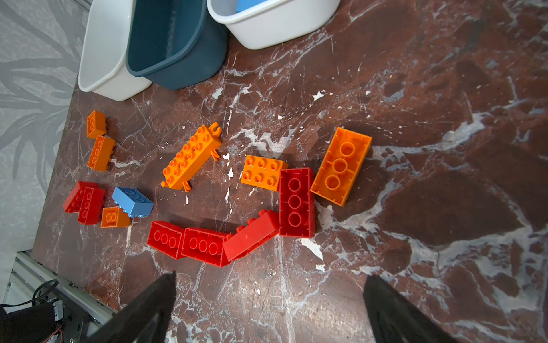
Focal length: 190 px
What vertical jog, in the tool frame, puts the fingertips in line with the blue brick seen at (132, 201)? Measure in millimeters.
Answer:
81 millimeters down
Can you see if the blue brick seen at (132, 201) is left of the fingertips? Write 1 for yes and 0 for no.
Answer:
1
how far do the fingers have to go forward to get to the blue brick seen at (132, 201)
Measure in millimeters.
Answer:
about 184 millimeters
